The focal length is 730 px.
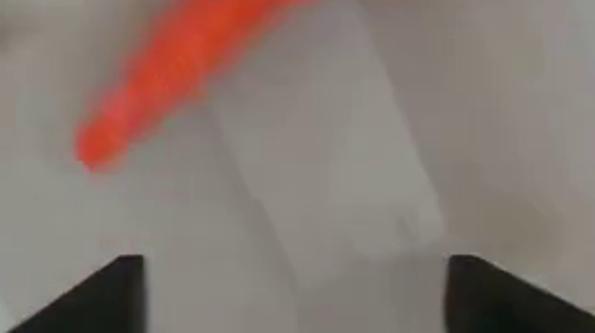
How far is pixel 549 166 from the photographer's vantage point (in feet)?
0.610

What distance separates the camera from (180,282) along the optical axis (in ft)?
0.698

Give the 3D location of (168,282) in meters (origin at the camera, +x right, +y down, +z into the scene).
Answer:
(-0.039, 0.035, 0.213)

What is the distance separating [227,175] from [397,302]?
60mm

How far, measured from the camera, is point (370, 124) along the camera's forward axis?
0.187m

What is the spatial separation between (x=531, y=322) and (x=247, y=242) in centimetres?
12.7

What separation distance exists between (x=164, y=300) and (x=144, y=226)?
0.087 ft

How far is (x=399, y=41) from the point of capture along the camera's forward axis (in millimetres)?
177

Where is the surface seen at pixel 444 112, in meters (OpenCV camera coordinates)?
(0.036, -0.013, 0.184)

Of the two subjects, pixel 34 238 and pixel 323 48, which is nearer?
pixel 323 48

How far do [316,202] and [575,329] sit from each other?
0.116m

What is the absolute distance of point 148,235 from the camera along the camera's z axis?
20.5 cm

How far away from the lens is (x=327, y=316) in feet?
0.696

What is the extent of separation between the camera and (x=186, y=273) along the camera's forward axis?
211mm

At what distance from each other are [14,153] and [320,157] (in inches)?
3.31

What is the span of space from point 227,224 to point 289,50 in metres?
0.054

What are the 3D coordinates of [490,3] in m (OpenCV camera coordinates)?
(0.044, -0.037, 0.171)

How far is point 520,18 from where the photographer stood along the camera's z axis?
0.564 ft

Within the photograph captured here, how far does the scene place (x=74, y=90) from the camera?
0.609 feet
